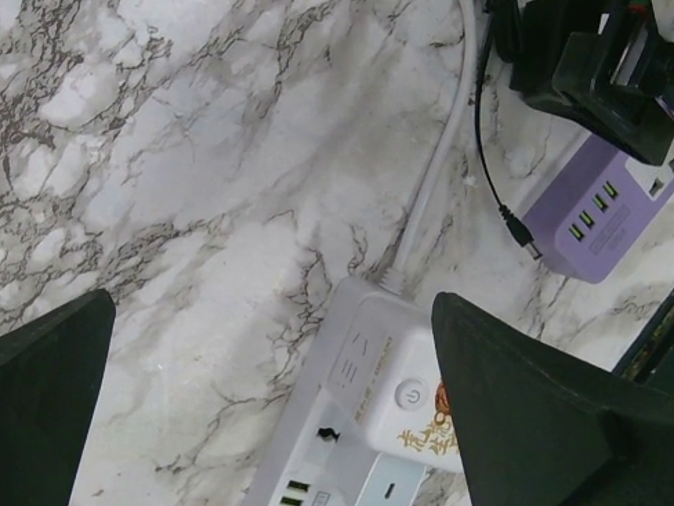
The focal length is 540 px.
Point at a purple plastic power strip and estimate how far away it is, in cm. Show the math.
Location: (597, 208)
Endpoints: (570, 162), (646, 226)
Size in the image = sqrt((646 - 570)^2 + (226 - 162)^2) = 99 px
True size: about 5.7 cm
Distance from the camera = focal length * true size / size in the image = 540 * 5.7 / 99 = 31.1 cm
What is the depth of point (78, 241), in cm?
26.5
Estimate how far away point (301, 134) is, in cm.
28.5
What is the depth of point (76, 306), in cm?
12.9
